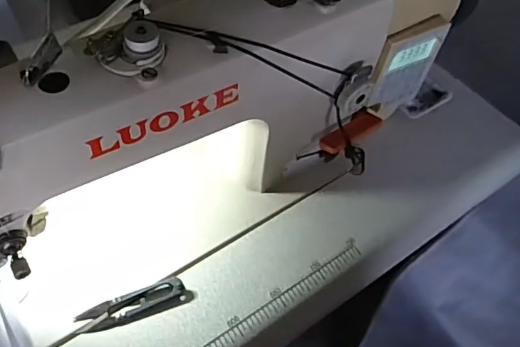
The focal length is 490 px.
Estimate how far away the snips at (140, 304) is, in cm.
45.7
